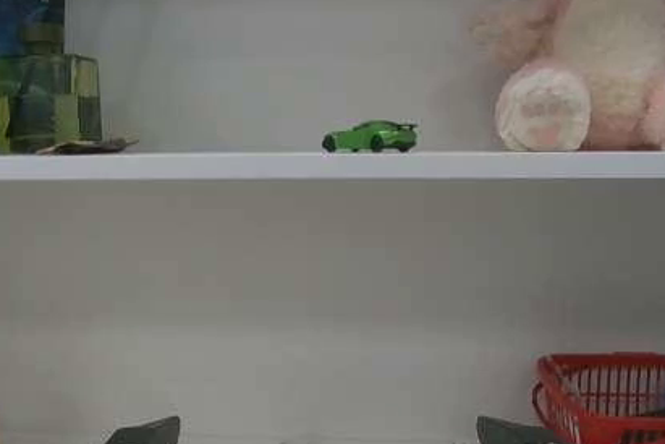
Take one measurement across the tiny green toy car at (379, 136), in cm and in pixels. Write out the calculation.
True size ≈ 7.8 cm
Edge pixels: (324, 136), (418, 136)
Apparent size = 418 - 324 = 94 px
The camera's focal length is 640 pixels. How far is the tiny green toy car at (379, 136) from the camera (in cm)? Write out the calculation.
Distance from the camera = focal length * true size / apparent size = 640 * 7.8 / 94 = 53.1 cm
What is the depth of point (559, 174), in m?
0.458
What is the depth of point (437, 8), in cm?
65.9
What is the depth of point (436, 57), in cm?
67.0
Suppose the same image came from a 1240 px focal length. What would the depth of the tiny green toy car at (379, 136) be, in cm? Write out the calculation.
Distance from the camera = focal length * true size / apparent size = 1240 * 7.8 / 94 = 102.9 cm
